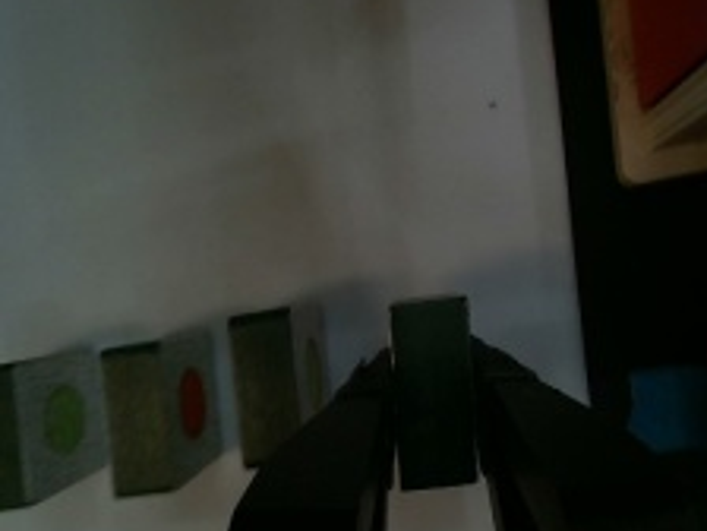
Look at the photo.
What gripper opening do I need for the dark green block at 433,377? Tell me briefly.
Around 1.8 cm across.

